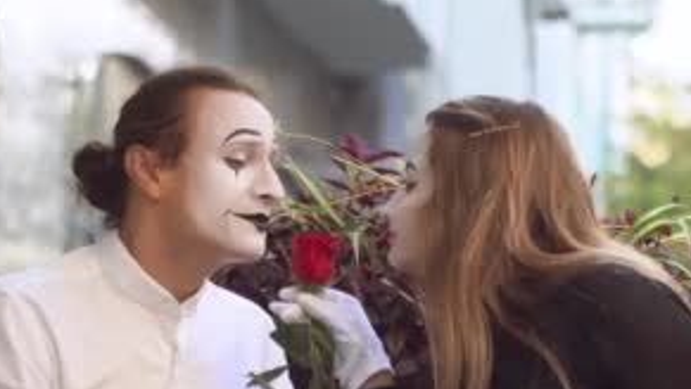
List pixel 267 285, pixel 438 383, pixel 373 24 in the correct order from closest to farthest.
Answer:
pixel 438 383 < pixel 267 285 < pixel 373 24

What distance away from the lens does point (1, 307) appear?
4.38 metres

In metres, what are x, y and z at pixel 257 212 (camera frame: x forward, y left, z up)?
(4.53, 0.13, -0.03)

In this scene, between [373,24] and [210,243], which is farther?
[373,24]

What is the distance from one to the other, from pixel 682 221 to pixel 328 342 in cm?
94

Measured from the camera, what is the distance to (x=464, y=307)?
4156mm

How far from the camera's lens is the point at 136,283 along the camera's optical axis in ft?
15.0

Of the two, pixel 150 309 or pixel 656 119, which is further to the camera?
pixel 656 119

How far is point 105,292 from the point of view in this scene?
458cm

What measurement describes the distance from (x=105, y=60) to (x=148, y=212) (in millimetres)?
10114

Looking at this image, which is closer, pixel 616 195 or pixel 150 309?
pixel 150 309

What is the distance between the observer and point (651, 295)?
13.3 feet

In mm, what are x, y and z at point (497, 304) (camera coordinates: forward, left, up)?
(4176, -211, -153)

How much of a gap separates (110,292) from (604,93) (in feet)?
164

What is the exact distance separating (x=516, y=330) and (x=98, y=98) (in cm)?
1048

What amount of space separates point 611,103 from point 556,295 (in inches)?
2046

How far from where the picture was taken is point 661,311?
4035 mm

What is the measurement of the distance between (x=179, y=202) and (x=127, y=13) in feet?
34.5

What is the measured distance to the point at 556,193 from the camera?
4217 millimetres

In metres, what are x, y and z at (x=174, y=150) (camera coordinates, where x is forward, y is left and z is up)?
(4.58, 0.26, 0.07)

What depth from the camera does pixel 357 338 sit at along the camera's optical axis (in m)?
4.04

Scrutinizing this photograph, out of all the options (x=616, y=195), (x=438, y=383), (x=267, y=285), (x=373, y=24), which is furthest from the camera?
(x=616, y=195)

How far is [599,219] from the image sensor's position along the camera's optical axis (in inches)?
178
